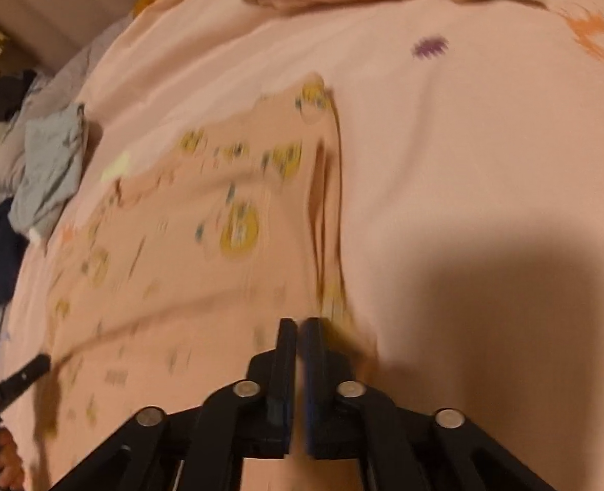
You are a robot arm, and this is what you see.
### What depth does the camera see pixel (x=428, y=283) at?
0.113 m.

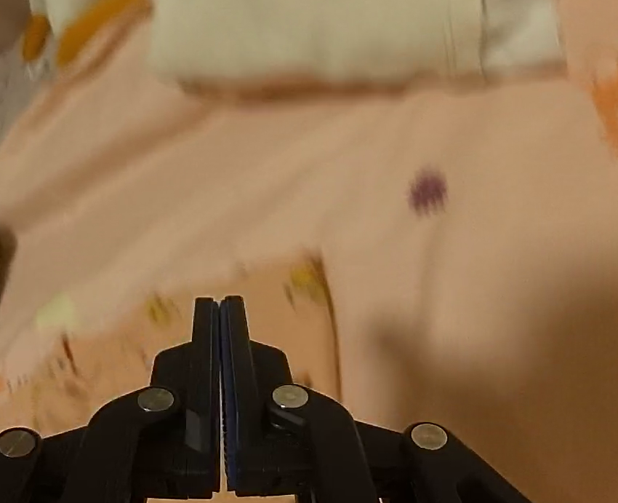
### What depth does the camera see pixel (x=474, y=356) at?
0.183 m.

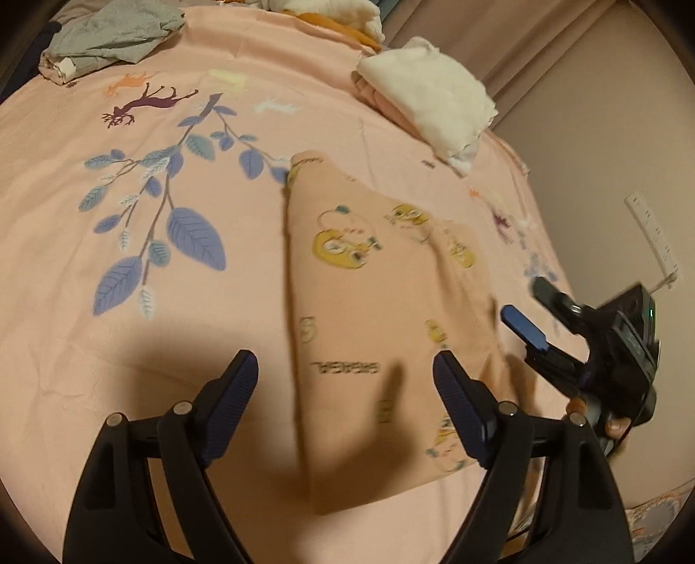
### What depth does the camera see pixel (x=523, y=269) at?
0.408 m.

